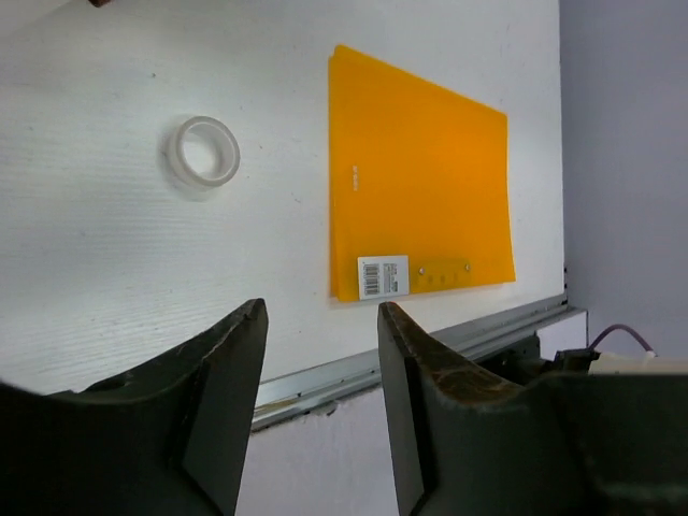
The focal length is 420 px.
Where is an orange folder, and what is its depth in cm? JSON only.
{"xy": [419, 196], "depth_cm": 48.1}
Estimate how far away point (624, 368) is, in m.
0.438
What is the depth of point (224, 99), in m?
0.335
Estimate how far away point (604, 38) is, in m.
0.705
